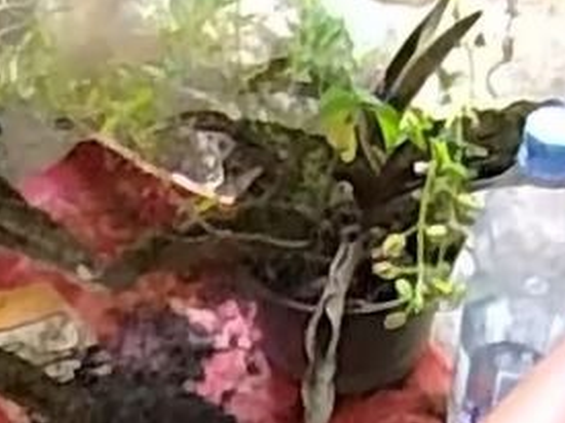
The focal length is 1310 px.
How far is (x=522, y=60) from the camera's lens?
1.113 metres

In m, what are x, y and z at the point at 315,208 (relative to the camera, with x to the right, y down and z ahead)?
(0.020, -0.002, 0.790)

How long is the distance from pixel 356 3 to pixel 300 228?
0.404 metres

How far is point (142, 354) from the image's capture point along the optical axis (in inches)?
34.51

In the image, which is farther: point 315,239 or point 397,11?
point 397,11

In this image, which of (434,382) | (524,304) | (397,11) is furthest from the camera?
(397,11)

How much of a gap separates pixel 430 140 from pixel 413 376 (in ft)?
0.647

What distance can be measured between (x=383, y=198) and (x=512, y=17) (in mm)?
424

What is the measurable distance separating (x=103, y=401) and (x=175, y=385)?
0.156 feet

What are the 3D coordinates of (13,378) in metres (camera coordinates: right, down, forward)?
(-0.161, 0.100, 0.791)

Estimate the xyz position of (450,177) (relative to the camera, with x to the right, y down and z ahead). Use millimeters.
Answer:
(95, -19, 734)

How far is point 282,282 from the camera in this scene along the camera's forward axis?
794mm

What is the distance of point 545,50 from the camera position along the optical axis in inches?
44.19

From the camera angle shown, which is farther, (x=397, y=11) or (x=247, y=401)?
(x=397, y=11)

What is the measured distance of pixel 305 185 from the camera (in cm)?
78.9

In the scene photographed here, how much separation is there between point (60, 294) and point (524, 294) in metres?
0.331

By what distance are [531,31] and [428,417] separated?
17.35 inches

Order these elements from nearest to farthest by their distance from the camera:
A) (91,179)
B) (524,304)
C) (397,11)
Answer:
(524,304)
(91,179)
(397,11)

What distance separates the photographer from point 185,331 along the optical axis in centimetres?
89.2

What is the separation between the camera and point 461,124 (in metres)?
0.746

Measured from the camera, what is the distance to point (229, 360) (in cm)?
87.1

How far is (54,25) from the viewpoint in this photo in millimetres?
965

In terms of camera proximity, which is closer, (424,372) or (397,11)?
(424,372)
